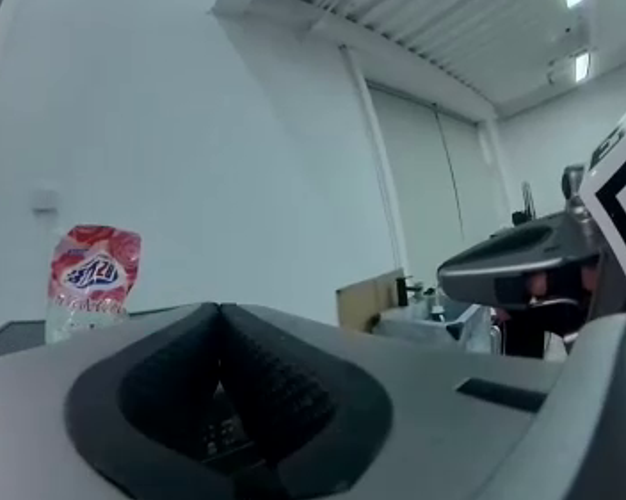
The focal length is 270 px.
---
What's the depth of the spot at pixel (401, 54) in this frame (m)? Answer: 2.49
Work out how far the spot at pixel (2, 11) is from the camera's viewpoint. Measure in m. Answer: 0.35
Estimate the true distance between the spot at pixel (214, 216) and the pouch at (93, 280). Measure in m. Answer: 0.74
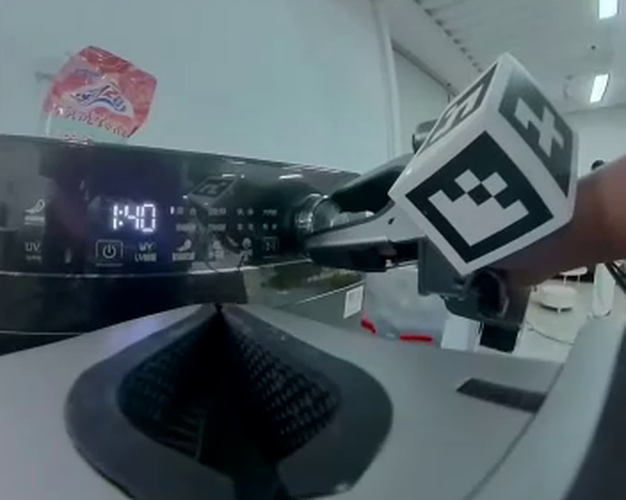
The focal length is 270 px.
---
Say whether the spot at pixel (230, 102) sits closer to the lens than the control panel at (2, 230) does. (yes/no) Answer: no
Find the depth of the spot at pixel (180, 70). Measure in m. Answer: 0.80
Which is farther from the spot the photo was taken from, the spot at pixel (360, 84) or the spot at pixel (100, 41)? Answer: spot at pixel (360, 84)
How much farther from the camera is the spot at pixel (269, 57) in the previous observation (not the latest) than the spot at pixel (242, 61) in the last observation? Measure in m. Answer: 0.42
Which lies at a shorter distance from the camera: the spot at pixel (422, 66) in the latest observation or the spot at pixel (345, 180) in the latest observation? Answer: spot at pixel (345, 180) in the latest observation
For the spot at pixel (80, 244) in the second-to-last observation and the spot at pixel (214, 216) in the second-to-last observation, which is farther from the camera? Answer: spot at pixel (214, 216) in the second-to-last observation
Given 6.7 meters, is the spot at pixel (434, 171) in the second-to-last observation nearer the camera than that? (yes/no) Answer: yes
